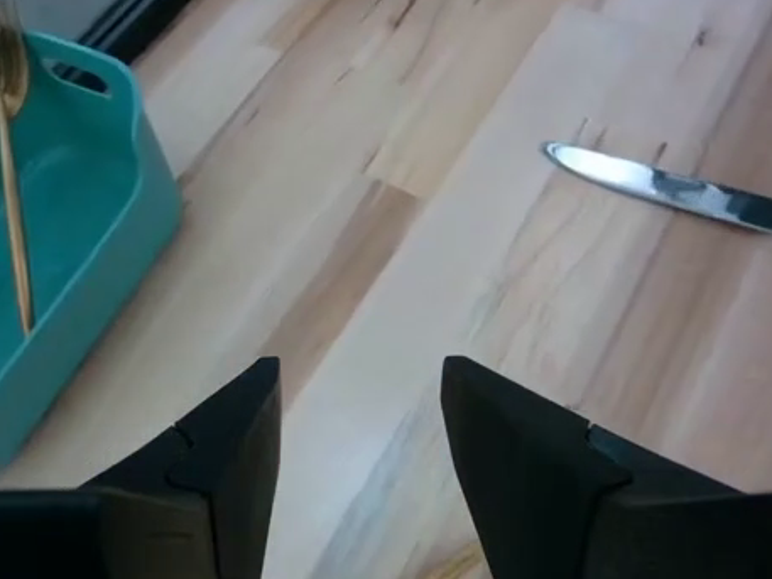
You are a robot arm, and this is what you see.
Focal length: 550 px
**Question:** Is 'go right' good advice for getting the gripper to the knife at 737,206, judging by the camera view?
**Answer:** yes

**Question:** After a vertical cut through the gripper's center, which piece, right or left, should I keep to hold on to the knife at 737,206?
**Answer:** right

